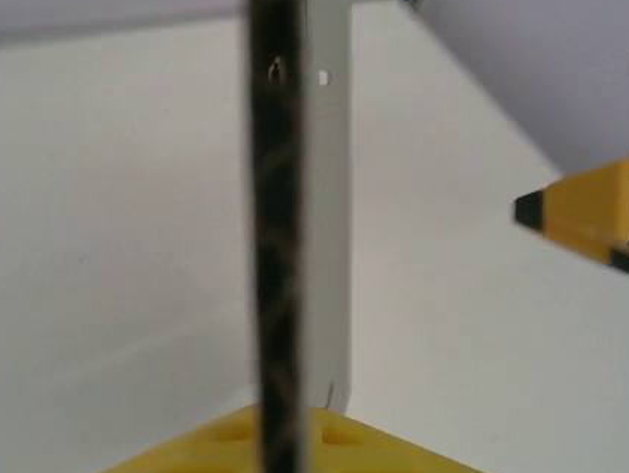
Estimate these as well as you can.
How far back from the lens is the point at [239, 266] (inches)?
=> 18.5 in.
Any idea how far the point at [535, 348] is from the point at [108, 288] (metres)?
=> 0.368 m.
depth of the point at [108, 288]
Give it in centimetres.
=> 42.0 cm.
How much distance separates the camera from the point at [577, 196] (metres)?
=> 0.246 m.
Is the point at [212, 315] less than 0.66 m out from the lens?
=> Yes.
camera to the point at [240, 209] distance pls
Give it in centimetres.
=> 50.1 cm.
